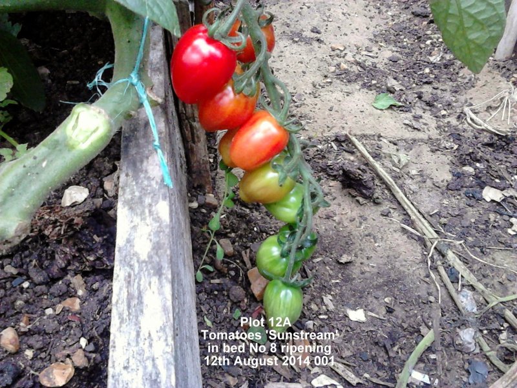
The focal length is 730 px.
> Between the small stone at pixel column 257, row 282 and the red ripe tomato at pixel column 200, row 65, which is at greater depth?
the small stone
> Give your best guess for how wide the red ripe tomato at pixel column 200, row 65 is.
3.7 cm
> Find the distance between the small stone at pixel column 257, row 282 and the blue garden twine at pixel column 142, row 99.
17.0 cm
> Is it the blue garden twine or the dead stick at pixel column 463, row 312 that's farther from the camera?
the dead stick
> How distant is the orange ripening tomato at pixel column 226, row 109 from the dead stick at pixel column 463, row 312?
25.4 cm
